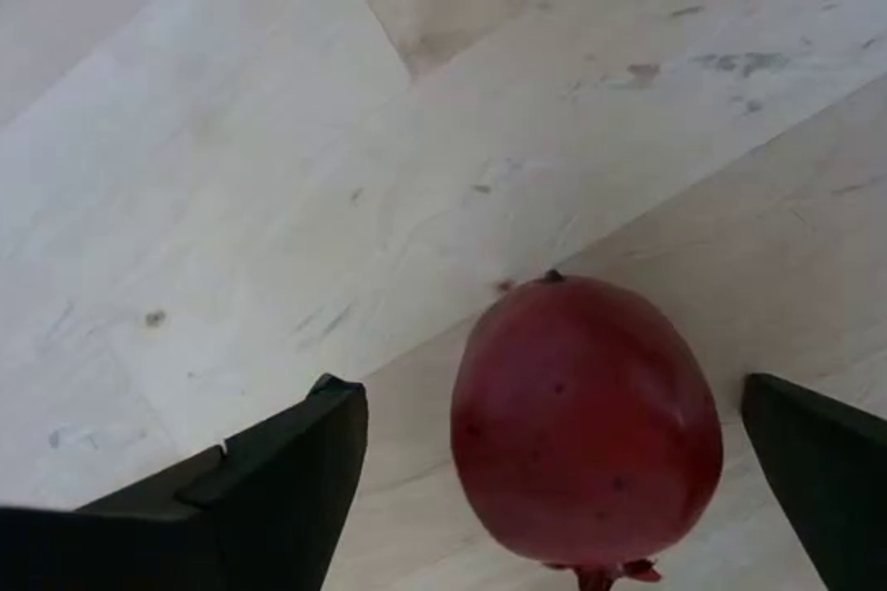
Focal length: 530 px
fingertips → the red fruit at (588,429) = 3.9 cm
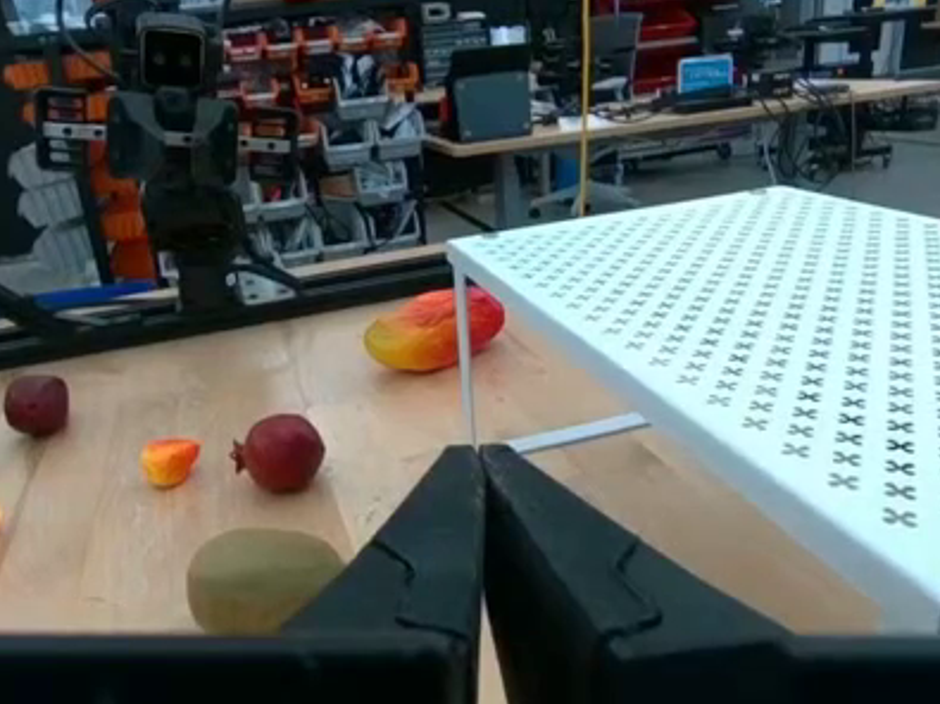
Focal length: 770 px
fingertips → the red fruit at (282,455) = 35.3 cm
